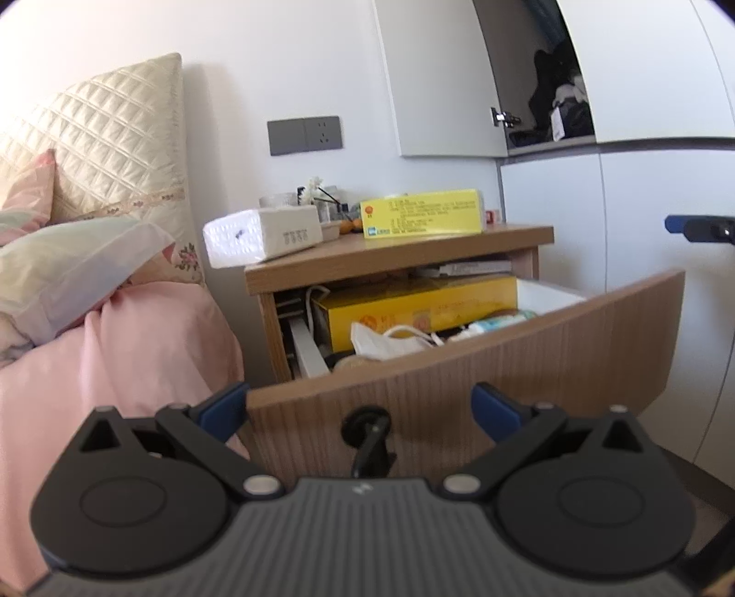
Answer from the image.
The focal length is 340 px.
Q1. How far is the spot at (203,459) from me, looking through this camera? Answer in cm.
A1. 6.5 centimeters

Q2. Camera-to-spot at (271,90) range? Answer in cm.
A2. 66.0 centimeters

Q3. What depth would a depth sensor at the camera report for the spot at (506,426)? Answer in cm.
A3. 10.5 centimeters

Q4. I want to know how far the spot at (469,369) is from the camera. Answer in cm.
A4. 14.1 centimeters

Q5. Do you think the spot at (206,372) or the spot at (483,117) is closer to the camera?
A5. the spot at (206,372)

Q6. What is the distance between the camera and the spot at (172,187)? Answer in cm.
A6. 53.5 centimeters

Q7. How long would a straight line from the spot at (172,187) to the spot at (271,90) be? Answer in cm.
A7. 34.0 centimeters

